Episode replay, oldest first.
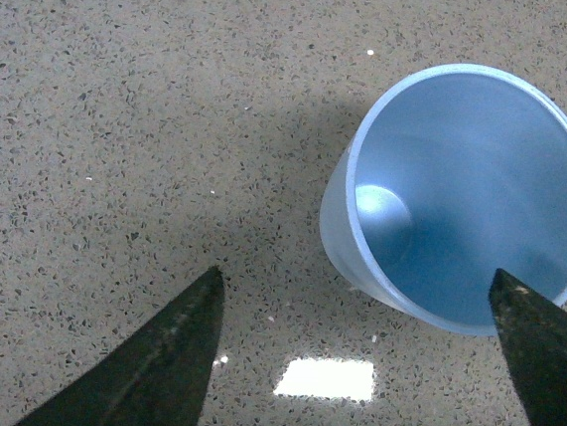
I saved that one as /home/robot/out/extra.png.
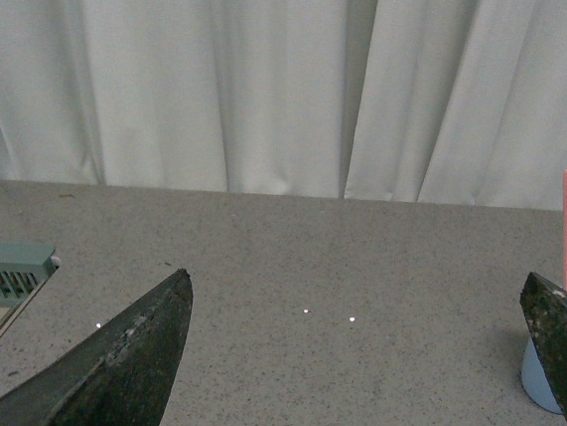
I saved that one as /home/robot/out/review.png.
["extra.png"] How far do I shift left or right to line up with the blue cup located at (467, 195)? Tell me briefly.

Something like 5.3 cm right.

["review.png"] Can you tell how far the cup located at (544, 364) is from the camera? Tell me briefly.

Somewhere near 9.0 cm.

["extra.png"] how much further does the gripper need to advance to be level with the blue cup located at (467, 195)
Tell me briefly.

Around 6.8 cm to go.

